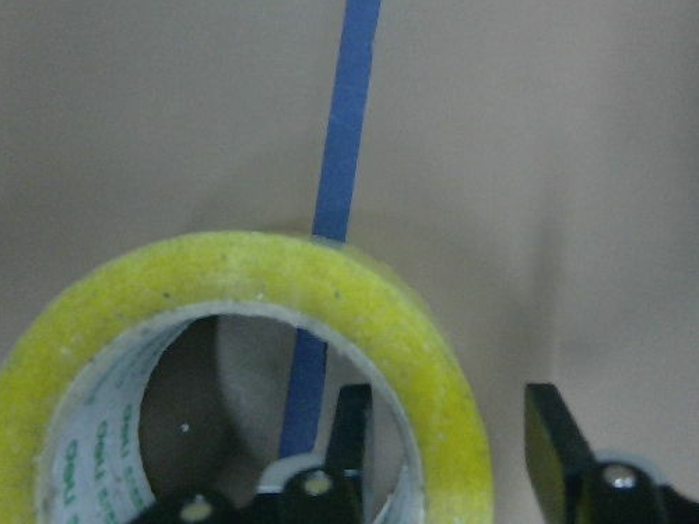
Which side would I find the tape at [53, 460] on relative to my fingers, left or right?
left
